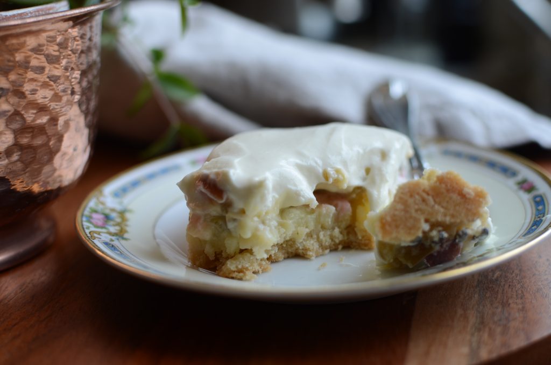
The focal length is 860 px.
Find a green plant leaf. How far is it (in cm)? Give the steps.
Location: (176, 86)
Endpoints: (156, 75), (193, 96)
Apparent size = √((193 - 156)² + (96 - 75)²) = 43 px
True size ≈ 1.8 cm
Distance = focal length · true size / apparent size = 860 · 1.8 / 43 = 36.0 cm
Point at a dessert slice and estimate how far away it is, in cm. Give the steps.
Location: (289, 194)
Endpoints: (186, 232), (410, 151)
Apparent size = √((410 - 186)² + (232 - 151)²) = 238 px
True size ≈ 7.6 cm
Distance = focal length · true size / apparent size = 860 · 7.6 / 238 = 27.5 cm
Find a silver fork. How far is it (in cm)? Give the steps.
Location: (397, 116)
Endpoints: (383, 83), (421, 175)
Apparent size = √((421 - 383)² + (175 - 83)²) = 100 px
True size ≈ 4.2 cm
Distance = focal length · true size / apparent size = 860 · 4.2 / 100 = 36.1 cm
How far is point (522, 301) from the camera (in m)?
0.249
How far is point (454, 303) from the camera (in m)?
0.249
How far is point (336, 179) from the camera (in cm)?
27.5
